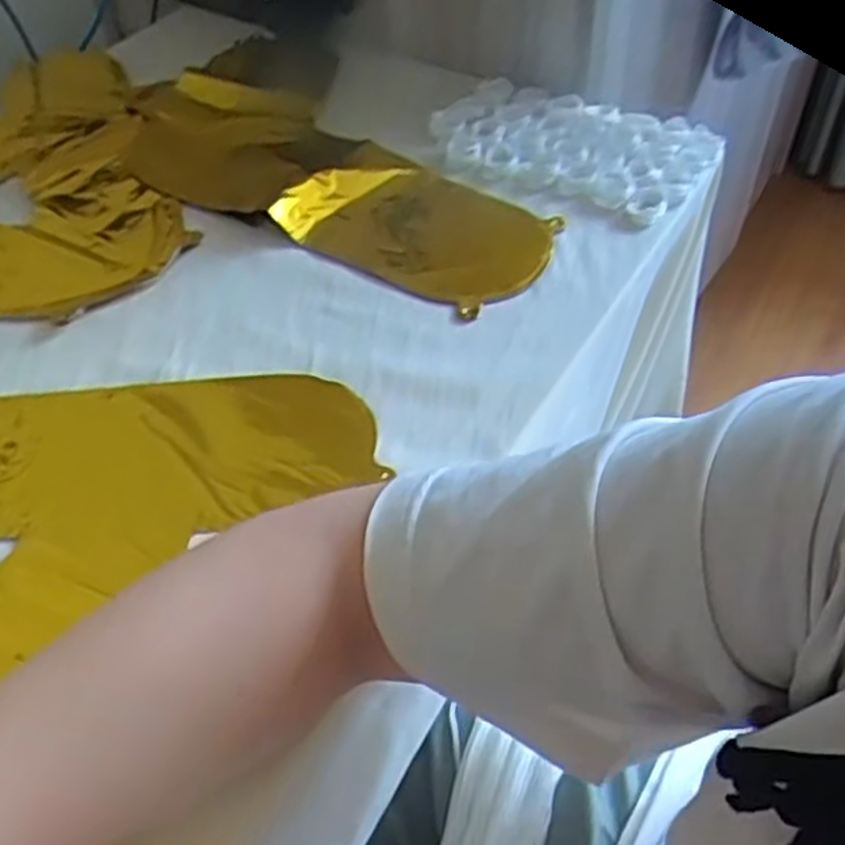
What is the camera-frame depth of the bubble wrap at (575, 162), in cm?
65.7
